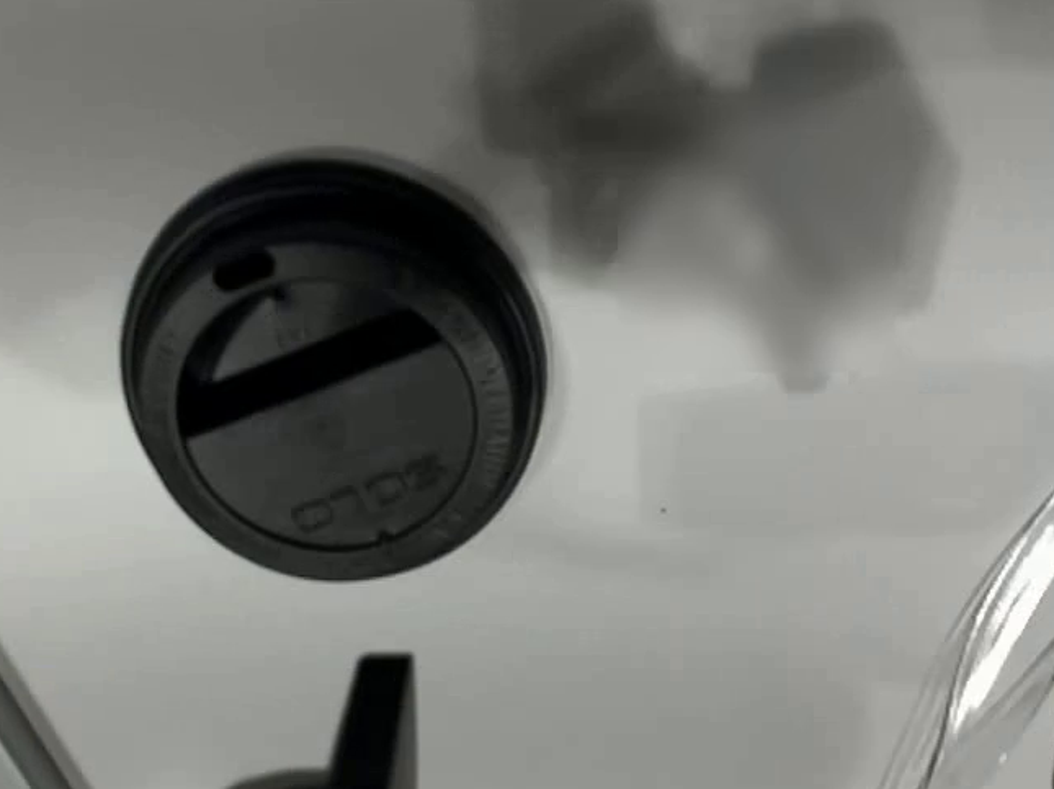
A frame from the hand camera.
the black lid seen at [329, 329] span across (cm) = 7.4
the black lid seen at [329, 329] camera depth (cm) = 20.5
